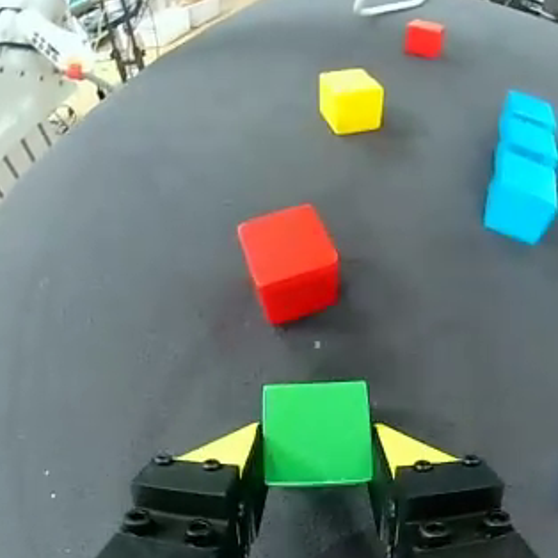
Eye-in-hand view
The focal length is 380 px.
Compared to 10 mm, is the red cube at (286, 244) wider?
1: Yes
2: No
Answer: 1
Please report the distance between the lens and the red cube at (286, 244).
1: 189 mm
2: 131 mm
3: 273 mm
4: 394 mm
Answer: 2
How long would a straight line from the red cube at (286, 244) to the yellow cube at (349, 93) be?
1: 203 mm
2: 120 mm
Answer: 2
